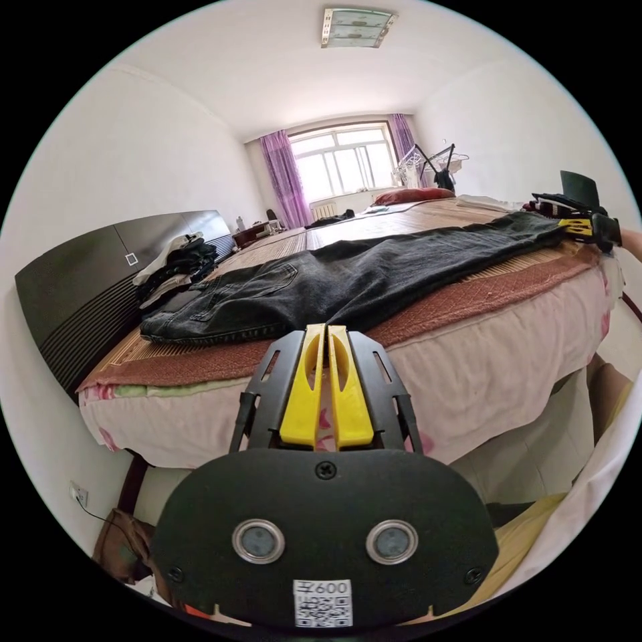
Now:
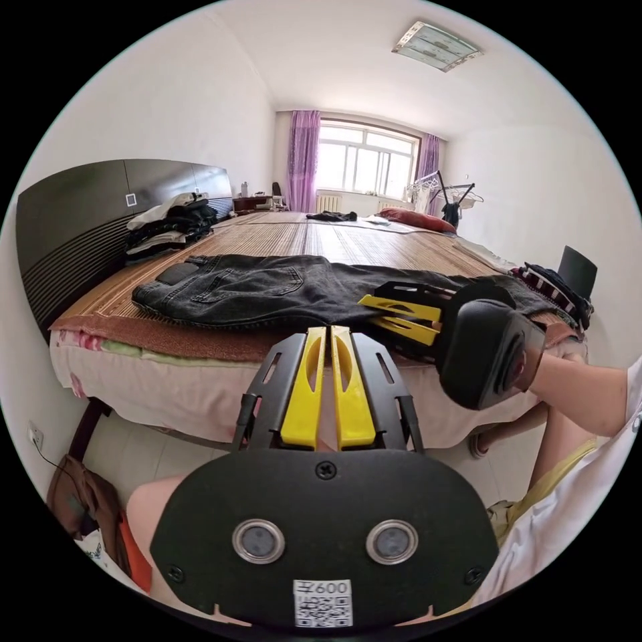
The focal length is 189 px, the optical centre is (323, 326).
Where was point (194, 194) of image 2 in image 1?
[187, 236]
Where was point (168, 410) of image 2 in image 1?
[182, 448]
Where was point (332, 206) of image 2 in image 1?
[328, 213]
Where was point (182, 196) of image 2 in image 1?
[176, 240]
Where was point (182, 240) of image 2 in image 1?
[188, 281]
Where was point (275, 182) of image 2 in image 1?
[268, 210]
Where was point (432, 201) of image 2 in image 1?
[422, 177]
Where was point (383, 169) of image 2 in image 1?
[364, 163]
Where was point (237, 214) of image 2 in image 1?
[241, 248]
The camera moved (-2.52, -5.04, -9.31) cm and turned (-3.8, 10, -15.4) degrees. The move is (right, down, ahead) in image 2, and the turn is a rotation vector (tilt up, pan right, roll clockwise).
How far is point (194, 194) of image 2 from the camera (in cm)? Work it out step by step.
Match in image 1: (187, 236)
Lens distortion: too large to triangulate
Depth ≈ 90.4 cm
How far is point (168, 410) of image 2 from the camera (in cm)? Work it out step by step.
Match in image 1: (182, 448)
Lens distortion: too large to triangulate
Depth ≈ 31.1 cm
